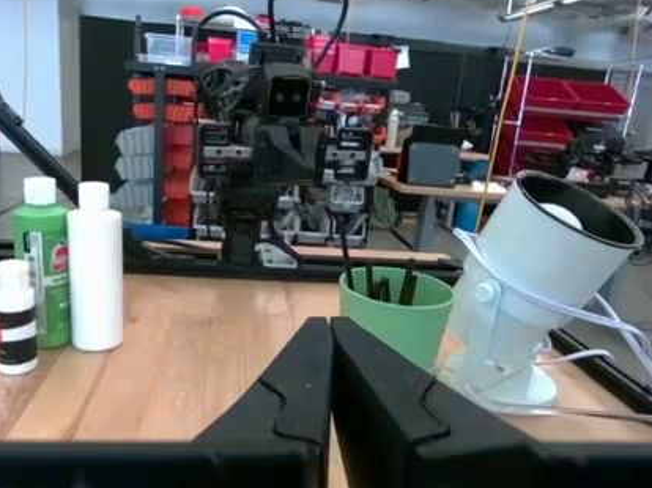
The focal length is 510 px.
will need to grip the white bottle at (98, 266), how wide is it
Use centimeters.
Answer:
4.6 cm or so.
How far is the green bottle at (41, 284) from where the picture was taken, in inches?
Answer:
About 18.6 in from the camera.
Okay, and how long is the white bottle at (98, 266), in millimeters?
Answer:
Maybe 164 mm.
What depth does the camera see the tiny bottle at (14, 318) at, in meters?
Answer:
It's 0.434 m away.
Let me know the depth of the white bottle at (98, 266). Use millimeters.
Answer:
476 mm.
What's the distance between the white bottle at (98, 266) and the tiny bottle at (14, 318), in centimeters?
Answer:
8.3 cm or so.
